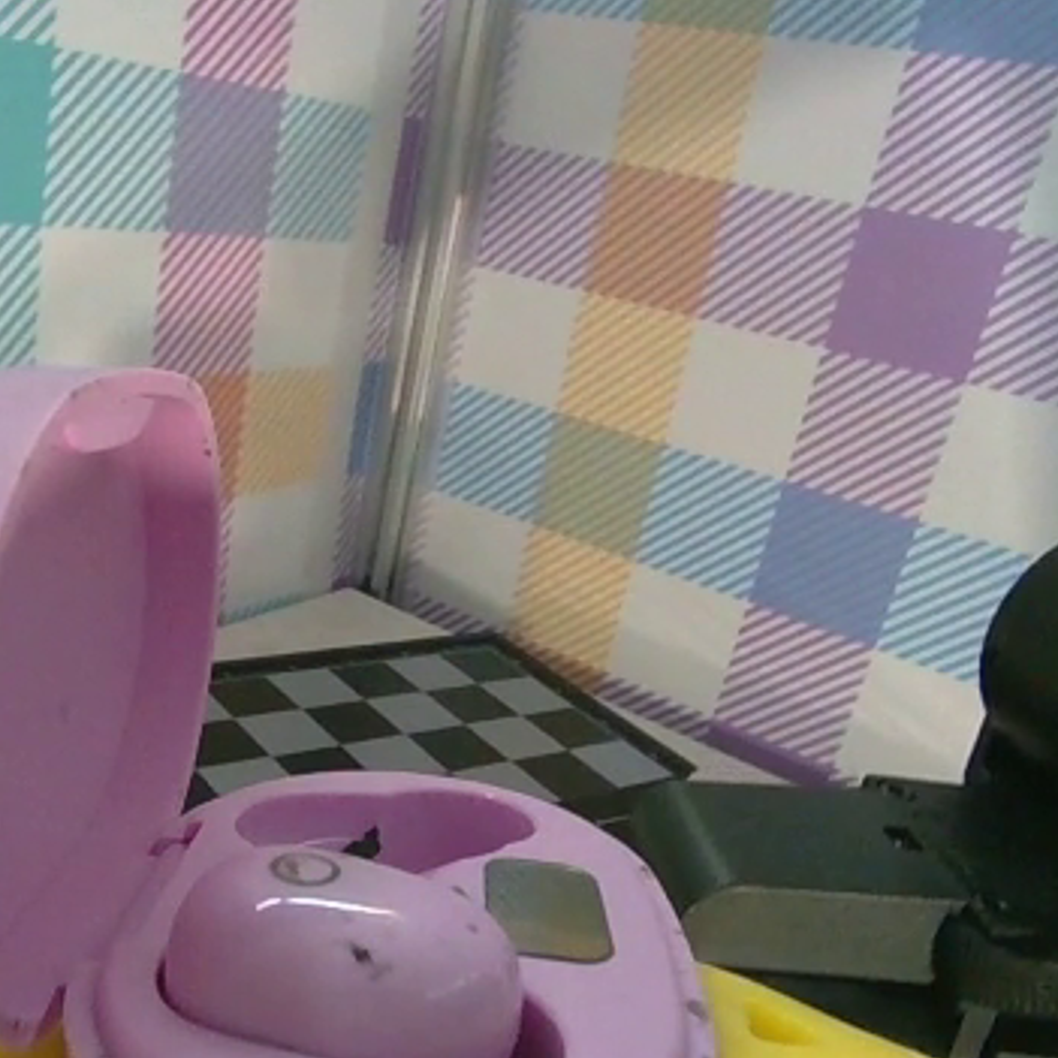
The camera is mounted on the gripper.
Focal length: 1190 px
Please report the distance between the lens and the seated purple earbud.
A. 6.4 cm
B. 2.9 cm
A

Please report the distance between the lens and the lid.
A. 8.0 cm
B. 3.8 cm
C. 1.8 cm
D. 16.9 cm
A

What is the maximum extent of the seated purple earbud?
2.0 cm.

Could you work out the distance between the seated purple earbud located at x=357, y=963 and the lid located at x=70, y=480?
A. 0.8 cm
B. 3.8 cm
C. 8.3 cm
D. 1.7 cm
B

